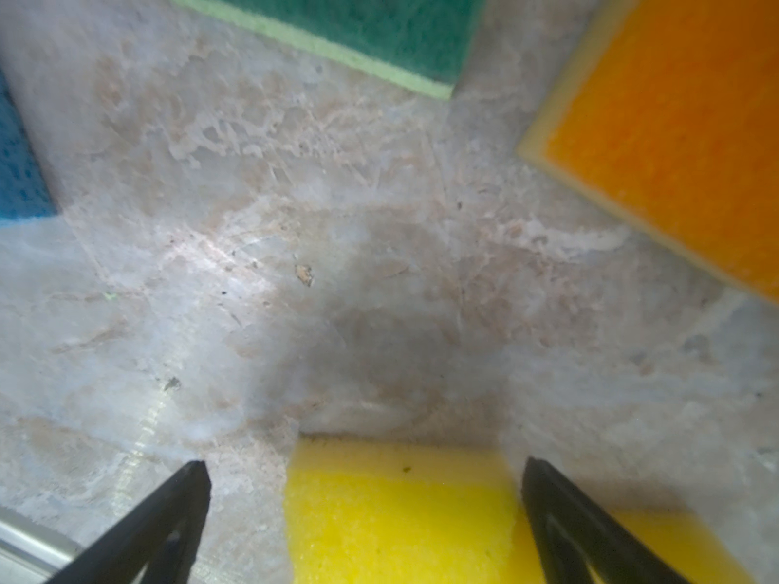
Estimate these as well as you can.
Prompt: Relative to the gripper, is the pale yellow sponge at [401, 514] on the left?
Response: No

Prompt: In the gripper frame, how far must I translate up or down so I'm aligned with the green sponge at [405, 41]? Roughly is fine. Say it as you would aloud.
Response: One hundred millimetres up

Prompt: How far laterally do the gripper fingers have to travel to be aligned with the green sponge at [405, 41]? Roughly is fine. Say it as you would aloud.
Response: Nine millimetres to the right

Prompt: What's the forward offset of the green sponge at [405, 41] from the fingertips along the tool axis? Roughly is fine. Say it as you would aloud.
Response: Fourteen millimetres

